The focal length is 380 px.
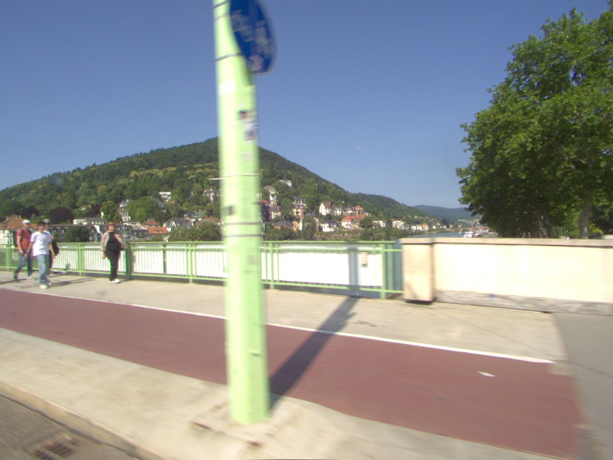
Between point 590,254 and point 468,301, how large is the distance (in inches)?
74.0

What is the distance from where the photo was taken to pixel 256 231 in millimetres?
2765

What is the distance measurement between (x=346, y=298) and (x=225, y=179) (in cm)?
506

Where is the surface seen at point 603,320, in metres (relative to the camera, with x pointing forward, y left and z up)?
(5.53, -4.22, -1.24)

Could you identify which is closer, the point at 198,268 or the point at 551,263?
the point at 551,263

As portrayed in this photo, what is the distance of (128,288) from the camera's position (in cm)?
870

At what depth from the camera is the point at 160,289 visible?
8545 mm

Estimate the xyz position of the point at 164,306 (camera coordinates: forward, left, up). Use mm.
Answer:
(6656, 2563, -1332)

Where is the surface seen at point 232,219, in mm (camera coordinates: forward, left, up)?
(2740, 544, 71)

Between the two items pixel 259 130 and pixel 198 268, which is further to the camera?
pixel 198 268

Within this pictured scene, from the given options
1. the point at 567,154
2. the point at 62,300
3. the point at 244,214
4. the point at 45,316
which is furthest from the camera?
the point at 567,154

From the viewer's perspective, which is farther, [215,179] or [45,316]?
[45,316]

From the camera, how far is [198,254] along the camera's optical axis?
31.4ft

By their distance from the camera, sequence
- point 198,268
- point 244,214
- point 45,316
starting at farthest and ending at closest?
point 198,268 > point 45,316 > point 244,214

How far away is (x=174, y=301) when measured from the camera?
23.6ft

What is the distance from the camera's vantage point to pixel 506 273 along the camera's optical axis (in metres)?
6.41

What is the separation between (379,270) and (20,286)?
9.17 m

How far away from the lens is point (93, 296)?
7.70m

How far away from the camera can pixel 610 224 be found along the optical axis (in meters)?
81.2

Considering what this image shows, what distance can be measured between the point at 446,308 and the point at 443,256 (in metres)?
0.90

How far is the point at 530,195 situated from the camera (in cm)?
3402

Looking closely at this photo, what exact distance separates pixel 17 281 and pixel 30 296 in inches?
134

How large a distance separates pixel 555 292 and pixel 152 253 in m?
9.31
